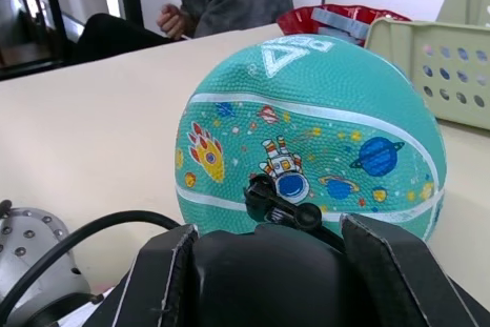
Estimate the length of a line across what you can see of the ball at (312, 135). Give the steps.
Physical size ≈ 15.5 cm
Edge pixels: (179, 131), (442, 139)
Apparent size = √((442 − 179)² + (139 − 131)²) = 263 px
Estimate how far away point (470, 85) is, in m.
0.432
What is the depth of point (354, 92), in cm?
21.1
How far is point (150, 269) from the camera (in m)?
0.072
